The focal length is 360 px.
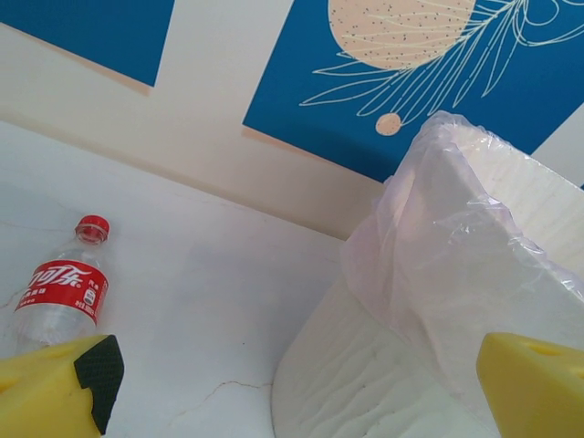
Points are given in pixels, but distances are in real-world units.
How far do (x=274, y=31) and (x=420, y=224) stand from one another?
340mm

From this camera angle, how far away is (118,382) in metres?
0.094

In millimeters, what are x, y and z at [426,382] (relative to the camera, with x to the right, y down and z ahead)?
(75, 92, 199)

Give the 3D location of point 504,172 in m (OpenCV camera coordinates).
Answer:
(0.205, -0.045, 0.344)

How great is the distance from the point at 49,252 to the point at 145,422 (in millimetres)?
204

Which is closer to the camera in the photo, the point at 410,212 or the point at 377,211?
the point at 410,212

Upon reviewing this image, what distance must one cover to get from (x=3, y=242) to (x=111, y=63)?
0.246m

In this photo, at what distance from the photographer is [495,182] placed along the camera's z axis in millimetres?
351

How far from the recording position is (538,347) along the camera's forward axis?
3.19 inches

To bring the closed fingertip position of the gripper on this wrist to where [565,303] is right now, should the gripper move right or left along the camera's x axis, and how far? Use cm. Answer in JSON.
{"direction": "right", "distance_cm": 10.9}

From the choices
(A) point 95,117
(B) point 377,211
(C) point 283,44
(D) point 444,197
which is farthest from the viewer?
(A) point 95,117

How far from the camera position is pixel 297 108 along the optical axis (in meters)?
0.492

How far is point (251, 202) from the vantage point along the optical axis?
1.918 ft

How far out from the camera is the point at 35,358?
7.7cm

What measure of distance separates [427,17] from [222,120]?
0.949 ft

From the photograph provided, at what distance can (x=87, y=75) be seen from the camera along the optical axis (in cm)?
45.6

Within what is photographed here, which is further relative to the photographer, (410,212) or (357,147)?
(357,147)

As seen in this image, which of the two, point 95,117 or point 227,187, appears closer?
point 95,117

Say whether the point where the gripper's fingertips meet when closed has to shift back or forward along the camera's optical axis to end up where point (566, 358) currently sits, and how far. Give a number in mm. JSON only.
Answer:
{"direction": "back", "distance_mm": 19}

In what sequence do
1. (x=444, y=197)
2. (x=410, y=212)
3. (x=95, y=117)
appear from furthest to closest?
(x=95, y=117) > (x=410, y=212) > (x=444, y=197)

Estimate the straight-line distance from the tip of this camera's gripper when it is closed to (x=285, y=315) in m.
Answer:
0.374

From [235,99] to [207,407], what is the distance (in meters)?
0.368

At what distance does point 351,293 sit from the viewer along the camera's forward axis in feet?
0.858

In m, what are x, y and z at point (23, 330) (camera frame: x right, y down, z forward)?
(-0.213, 0.089, 0.280)

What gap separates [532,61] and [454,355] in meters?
0.450

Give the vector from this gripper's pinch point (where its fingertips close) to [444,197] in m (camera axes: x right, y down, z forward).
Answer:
(0.078, -0.046, 0.092)

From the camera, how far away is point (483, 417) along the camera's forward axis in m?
0.179
